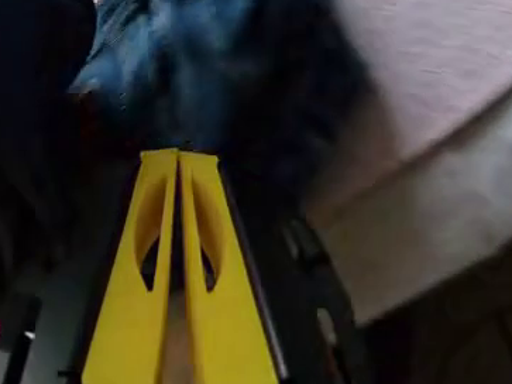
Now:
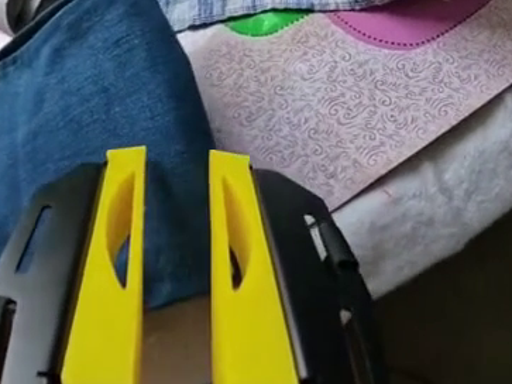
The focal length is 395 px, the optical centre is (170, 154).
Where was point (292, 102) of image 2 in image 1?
out of view
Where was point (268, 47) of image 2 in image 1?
out of view
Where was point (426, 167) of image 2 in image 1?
out of view
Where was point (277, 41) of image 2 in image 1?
out of view
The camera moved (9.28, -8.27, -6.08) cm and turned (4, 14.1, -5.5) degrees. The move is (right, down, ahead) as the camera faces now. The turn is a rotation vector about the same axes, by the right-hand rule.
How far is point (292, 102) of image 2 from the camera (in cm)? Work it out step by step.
Match in image 1: out of view, so can't triangulate
Depth by eye ≈ 31.1 cm
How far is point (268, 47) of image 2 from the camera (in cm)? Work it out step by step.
Match in image 1: out of view, so can't triangulate
Depth by eye ≈ 33.3 cm
